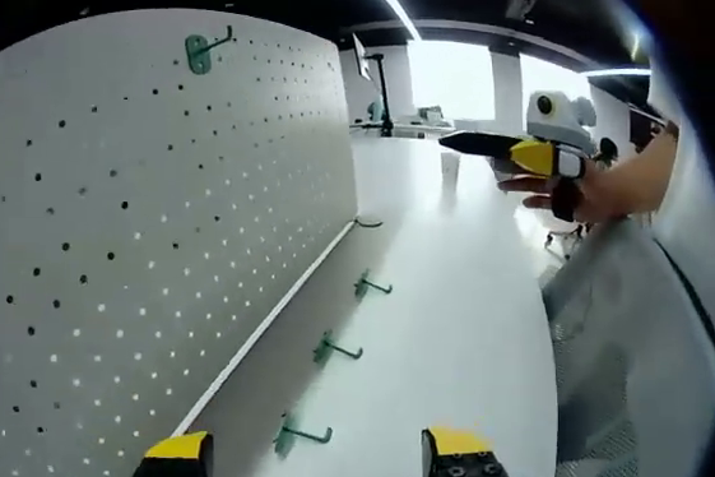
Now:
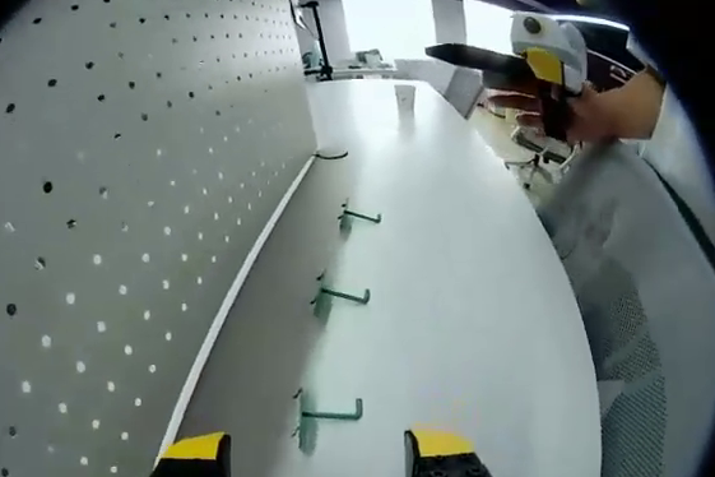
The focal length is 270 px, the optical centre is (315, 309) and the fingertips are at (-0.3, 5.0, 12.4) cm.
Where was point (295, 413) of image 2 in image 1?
[279, 428]
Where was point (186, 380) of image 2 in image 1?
[194, 405]
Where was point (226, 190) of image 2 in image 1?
[265, 250]
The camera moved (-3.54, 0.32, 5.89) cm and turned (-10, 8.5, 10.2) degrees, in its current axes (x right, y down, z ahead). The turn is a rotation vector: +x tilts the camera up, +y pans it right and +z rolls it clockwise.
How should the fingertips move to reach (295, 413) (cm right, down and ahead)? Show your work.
Match in image 1: (279, 428)
Lens distortion: small
With the camera's turn undone = (279, 428) rotated by (10, -8.5, -10.2) degrees = (258, 385)
Parallax in x = 258 - 295 = -37 px
Pixels from centre = 258 - 315 = -57 px
Depth = (focal length * move right - pixels from centre * move ahead) / parallax = (270 * (-3.54) - (-57) * 5.89) / (-37) = (-955.8 - (-335.73)) / (-37) = -620.07 / (-37) = 16.8 cm
Right of the camera ~ -1.3 cm
Down from the camera ~ 6.9 cm
From the fingertips = (right, down, depth) - fingertips = (-1.3, 6.9, 16.8) - (-0.3, 5.0, 12.4) = (-1.0, 1.9, 4.4) cm
Is that point where the fingertips would close? no
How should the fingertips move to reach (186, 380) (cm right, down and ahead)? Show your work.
Match in image 1: (194, 405)
Lens distortion: too large to triangulate
Estimated depth ~ 19.3 cm
Right of the camera ~ -10.3 cm
Down from the camera ~ 5.7 cm
From the fingertips = (right, down, depth) - fingertips = (-10.3, 5.7, 19.3) - (-0.3, 5.0, 12.4) = (-10.0, 0.7, 6.9) cm
Is that point where the fingertips would close? no
